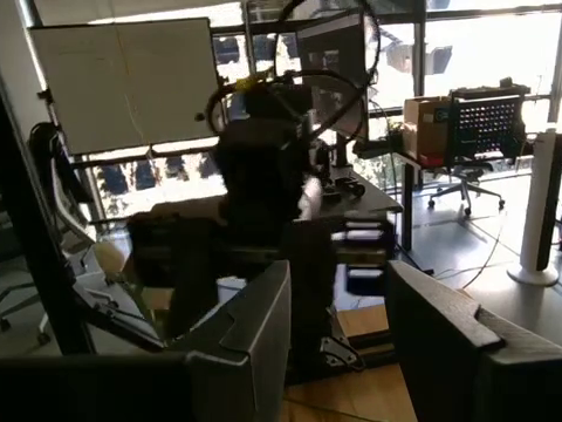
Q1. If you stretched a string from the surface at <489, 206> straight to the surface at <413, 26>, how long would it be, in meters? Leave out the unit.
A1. 1.808

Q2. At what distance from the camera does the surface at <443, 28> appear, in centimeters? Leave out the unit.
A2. 344.8

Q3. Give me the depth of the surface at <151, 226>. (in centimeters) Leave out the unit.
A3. 26.3

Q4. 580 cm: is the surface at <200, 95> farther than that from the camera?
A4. no

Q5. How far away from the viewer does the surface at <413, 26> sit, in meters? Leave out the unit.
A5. 3.410

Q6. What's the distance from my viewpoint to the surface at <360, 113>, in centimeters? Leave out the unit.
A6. 97.7

